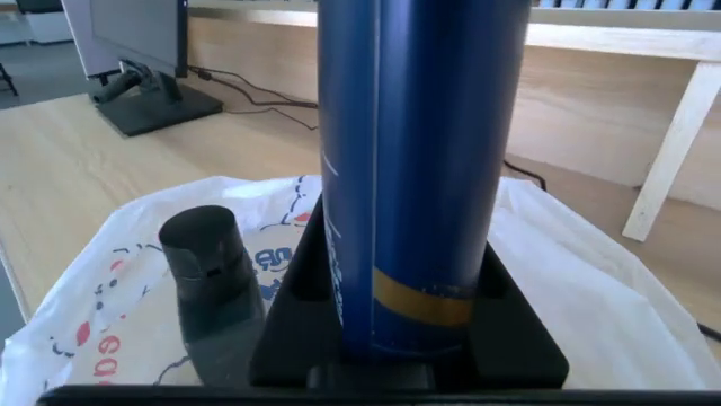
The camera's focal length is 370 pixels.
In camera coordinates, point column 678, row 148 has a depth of 31.0cm.
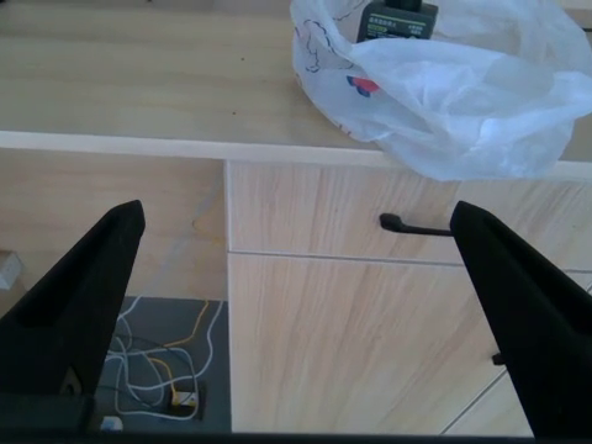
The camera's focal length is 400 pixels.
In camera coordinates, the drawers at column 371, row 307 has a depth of 52.8cm.
